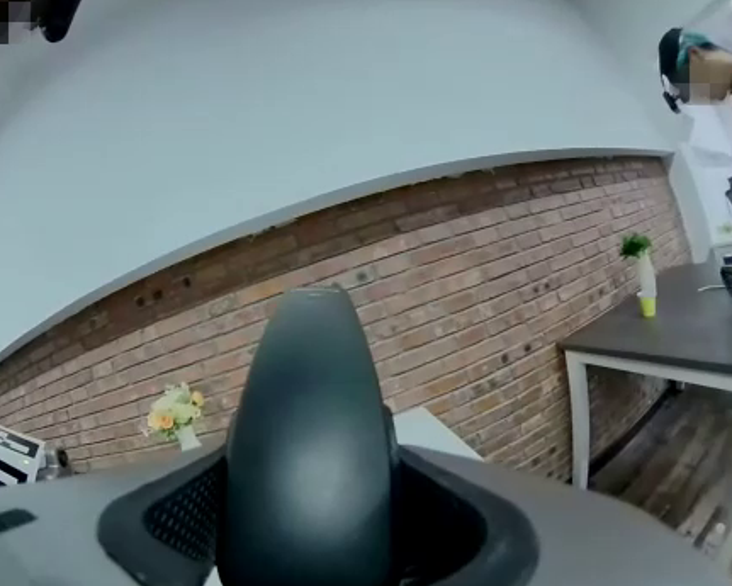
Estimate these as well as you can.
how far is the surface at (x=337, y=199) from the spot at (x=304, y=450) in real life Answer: My estimate is 709 mm.
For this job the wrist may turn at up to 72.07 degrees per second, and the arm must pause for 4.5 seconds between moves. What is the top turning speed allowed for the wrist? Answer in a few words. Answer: 72.07 degrees per second
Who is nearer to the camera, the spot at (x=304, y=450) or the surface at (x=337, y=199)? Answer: The spot at (x=304, y=450) is the nearer one.
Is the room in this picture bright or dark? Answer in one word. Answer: Bright
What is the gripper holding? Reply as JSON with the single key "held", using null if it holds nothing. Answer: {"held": null}
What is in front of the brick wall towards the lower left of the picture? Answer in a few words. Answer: a vase of flowers
